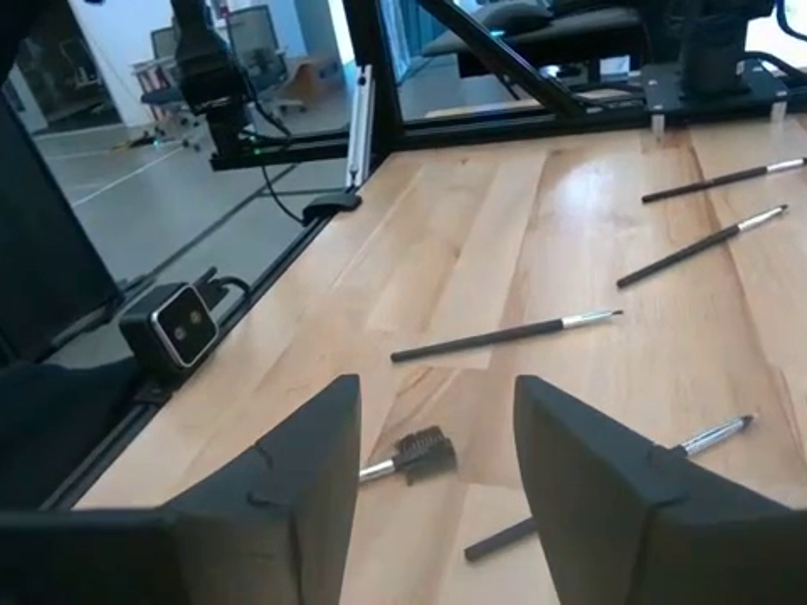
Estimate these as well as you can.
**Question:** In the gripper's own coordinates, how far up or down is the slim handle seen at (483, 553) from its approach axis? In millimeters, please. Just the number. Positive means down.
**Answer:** 113

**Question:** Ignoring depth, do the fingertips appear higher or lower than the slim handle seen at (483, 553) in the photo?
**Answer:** higher

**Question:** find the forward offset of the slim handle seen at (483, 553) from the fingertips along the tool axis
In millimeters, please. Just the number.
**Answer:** 74

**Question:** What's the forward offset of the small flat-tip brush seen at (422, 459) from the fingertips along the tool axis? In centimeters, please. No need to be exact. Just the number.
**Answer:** 12

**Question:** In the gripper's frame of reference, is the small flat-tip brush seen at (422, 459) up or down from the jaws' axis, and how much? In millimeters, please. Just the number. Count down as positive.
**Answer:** 105

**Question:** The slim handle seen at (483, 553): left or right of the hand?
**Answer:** right

